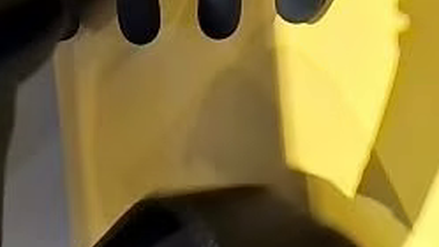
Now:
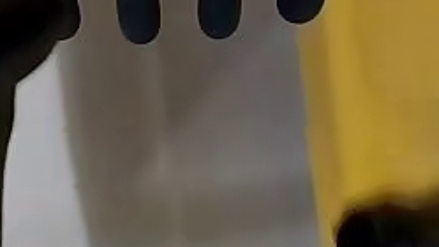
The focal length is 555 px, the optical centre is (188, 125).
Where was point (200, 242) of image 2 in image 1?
out of view
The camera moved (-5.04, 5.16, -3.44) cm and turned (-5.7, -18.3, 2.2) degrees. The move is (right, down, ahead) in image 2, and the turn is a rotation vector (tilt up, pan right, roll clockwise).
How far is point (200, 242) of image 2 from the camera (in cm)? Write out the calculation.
Same point in image 1: out of view, so can't triangulate
Depth ≈ 58.0 cm
